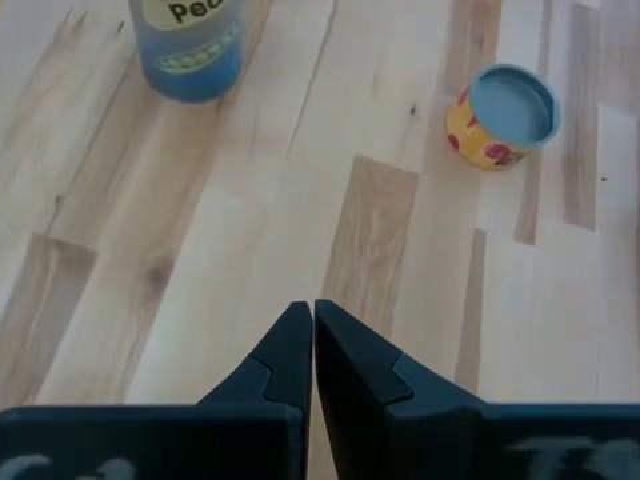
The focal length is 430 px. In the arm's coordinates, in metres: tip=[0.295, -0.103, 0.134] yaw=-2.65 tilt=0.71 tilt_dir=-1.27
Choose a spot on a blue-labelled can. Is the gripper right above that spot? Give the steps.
Blue-labelled can: at (190, 47)
Going straight down, the gripper lands at: (249, 363)
Error right in the image ~ -0.042 m
Error up in the image ~ 0.167 m
Image right, in the arm's axes = (cos(yaw), sin(yaw)) = (cos(-2.65), sin(-2.65)) = (-0.882, -0.472)
Image up, in the arm's axes = (-sin(yaw), cos(yaw)) = (0.472, -0.882)
Move = error right * image right + error up * image up = -0.042 * (-0.882, -0.472) + 0.167 * (0.472, -0.882) = (0.116, -0.127) m
New position = tip + move = (0.295, -0.103) + (0.116, -0.127) = (0.411, -0.230) m
Length of the move = sqrt(0.116**2 + (-0.127)**2) = 0.172 m
Lined up (within 0.02 m)? 0.172 >= 0.02, so no
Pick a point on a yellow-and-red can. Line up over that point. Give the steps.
Yellow-and-red can: at (503, 115)
Going straight down, the gripper lands at: (249, 363)
Error right in the image ~ 0.165 m
Error up in the image ~ 0.159 m
Image right, in the arm's axes = (cos(yaw), sin(yaw)) = (cos(-2.65), sin(-2.65)) = (-0.882, -0.472)
Image up, in the arm's axes = (-sin(yaw), cos(yaw)) = (0.472, -0.882)
Move = error right * image right + error up * image up = 0.165 * (-0.882, -0.472) + 0.159 * (0.472, -0.882) = (-0.070, -0.218) m
New position = tip + move = (0.295, -0.103) + (-0.070, -0.218) = (0.225, -0.321) m
Length of the move = sqrt((-0.070)**2 + (-0.218)**2) = 0.229 m
Already lined up (within 0.02 m)? 0.229 >= 0.02, so no
